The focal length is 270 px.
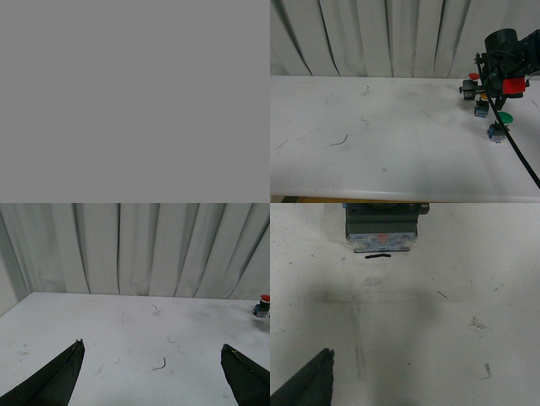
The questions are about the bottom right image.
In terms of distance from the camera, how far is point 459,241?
0.536 feet

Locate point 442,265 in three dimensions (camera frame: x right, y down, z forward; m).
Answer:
(0.022, -0.023, 0.159)

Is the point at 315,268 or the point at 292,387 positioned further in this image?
the point at 315,268

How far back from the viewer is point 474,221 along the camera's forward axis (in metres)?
0.167

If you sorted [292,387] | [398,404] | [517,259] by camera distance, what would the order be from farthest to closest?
[517,259] → [398,404] → [292,387]

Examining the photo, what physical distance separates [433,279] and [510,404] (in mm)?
80

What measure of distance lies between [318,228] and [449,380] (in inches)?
4.44

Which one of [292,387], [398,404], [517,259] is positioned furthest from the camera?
[517,259]

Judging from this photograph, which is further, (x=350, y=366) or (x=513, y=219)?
(x=513, y=219)

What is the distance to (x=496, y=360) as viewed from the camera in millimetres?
152

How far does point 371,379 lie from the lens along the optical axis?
0.144 m

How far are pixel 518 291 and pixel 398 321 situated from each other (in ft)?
0.242

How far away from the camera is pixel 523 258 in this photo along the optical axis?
16.5cm

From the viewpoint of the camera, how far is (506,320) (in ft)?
0.515

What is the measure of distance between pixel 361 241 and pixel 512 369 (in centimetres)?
10.8

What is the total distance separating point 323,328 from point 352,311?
1.7 centimetres

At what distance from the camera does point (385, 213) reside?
11.9 cm

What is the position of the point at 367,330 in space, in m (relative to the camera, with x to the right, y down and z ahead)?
(-0.020, 0.014, 0.149)

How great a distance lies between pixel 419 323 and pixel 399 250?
0.044m

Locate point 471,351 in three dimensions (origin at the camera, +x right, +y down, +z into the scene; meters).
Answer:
(0.037, 0.026, 0.152)

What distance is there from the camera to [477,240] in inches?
6.48

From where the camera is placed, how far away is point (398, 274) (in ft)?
0.513
